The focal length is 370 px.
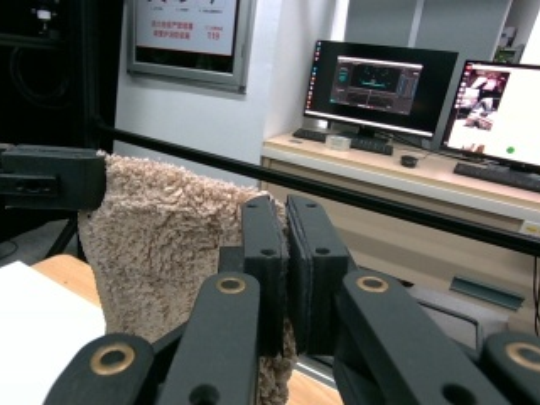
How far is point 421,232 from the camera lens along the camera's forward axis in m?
1.395

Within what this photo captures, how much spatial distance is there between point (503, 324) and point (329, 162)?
1.263 meters

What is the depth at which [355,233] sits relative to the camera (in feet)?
4.954

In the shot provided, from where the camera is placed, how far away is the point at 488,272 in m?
1.332

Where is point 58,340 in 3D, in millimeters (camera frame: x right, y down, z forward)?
(-319, 207, 529)

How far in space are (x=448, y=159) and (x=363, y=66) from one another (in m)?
0.558

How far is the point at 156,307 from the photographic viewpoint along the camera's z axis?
166mm

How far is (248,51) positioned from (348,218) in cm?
77.4

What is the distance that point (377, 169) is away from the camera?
1.371 meters

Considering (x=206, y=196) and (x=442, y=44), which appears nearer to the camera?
(x=206, y=196)

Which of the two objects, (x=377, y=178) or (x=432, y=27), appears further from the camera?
(x=432, y=27)

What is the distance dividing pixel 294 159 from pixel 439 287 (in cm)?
73.5

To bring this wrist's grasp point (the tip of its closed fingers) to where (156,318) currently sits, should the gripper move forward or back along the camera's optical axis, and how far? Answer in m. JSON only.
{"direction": "forward", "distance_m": 0.055}

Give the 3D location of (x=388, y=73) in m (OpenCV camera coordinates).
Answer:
(0.525, -0.573, 1.660)

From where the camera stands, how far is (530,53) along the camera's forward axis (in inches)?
134.83

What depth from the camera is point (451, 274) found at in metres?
1.388

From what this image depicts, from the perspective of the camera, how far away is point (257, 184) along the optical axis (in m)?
1.600

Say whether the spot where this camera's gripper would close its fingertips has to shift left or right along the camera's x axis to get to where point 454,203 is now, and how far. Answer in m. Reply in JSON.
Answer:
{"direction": "right", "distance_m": 0.618}

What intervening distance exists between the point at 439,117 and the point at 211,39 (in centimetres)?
101.9

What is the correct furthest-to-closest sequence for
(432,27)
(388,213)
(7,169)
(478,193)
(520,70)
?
(432,27), (520,70), (478,193), (388,213), (7,169)

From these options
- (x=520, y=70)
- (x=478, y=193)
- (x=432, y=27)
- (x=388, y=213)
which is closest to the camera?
(x=388, y=213)

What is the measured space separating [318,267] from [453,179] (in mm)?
1413

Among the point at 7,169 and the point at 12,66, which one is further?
the point at 12,66

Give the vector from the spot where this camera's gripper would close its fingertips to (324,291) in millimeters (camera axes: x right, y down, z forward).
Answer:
(11, 13, -32)

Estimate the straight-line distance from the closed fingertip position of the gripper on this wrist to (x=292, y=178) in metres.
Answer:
1.067

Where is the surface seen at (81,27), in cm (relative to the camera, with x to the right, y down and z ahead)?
(-71.8, -66.8, 134.6)

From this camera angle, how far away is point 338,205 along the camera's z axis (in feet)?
4.946
